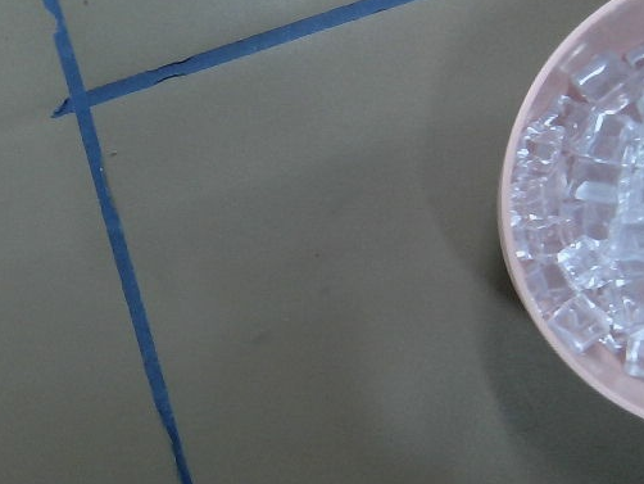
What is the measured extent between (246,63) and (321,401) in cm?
20.8

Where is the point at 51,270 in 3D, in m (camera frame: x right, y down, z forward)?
(-0.167, 0.017, 0.362)

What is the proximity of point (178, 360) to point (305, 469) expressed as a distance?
10.1 cm

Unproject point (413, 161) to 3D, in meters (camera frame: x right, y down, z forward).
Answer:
(0.054, -0.048, 0.355)

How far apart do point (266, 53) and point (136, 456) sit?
0.258 m

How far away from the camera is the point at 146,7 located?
14.34 inches

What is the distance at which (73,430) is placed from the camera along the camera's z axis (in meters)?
0.359

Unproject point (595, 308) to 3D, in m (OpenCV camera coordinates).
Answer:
(0.136, 0.033, 0.298)

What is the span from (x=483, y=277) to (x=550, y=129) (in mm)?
93

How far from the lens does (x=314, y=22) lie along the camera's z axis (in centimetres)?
36.0

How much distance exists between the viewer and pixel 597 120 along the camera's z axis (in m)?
0.303

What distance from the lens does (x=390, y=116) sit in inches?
14.03

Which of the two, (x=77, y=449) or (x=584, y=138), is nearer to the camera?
(x=584, y=138)

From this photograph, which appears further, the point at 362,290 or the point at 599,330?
the point at 362,290

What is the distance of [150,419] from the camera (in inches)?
14.07

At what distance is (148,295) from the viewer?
0.359 meters

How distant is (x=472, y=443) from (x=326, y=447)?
0.086 metres

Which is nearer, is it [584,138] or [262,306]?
[584,138]

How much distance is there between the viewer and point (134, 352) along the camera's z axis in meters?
0.359

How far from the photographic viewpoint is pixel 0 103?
0.366 meters
